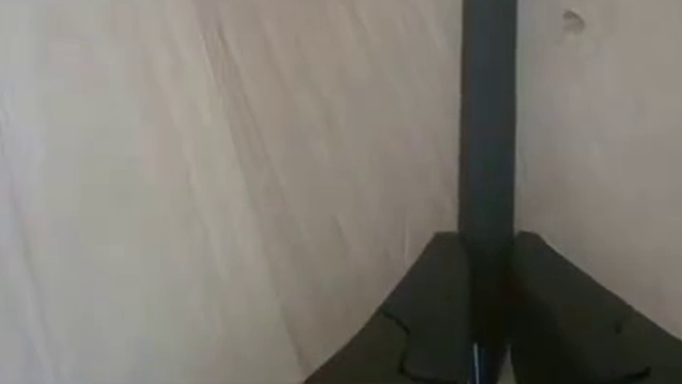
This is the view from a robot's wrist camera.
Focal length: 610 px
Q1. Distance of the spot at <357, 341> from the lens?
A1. The camera is 6.7 cm from the spot at <357, 341>.

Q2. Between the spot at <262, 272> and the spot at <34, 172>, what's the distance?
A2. Estimated: 4.3 cm.

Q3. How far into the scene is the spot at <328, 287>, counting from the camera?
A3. It's roughly 9.8 cm from the lens.

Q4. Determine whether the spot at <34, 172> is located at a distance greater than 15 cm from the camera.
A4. no

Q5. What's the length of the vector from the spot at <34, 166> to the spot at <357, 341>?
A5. Estimated: 7.1 cm.

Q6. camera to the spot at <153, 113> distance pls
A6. 10.7 cm or so.

